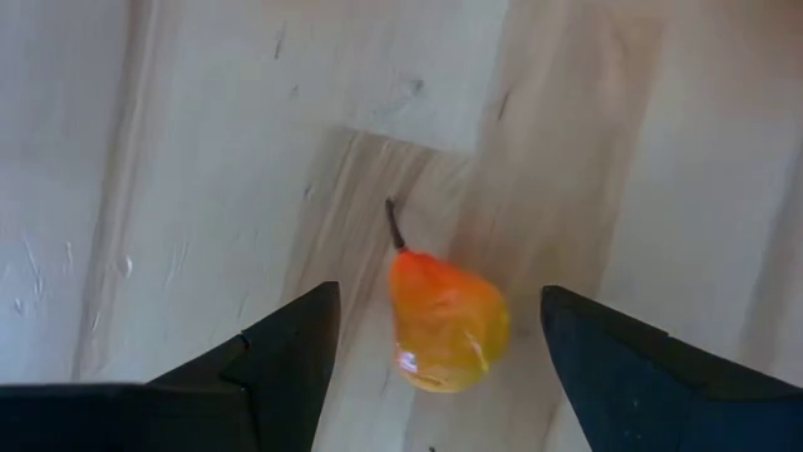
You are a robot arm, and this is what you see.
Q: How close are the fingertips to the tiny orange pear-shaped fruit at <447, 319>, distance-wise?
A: approx. 0.7 inches
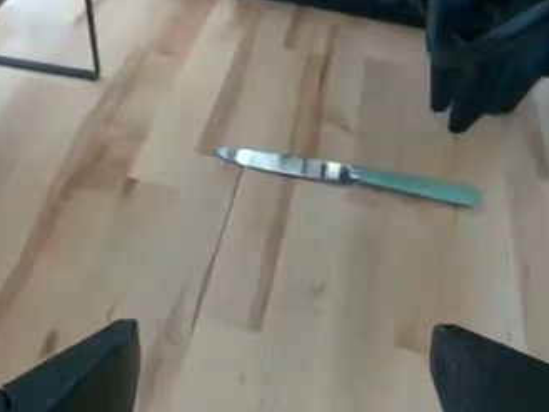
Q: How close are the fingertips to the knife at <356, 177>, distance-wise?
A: approx. 14.1 inches
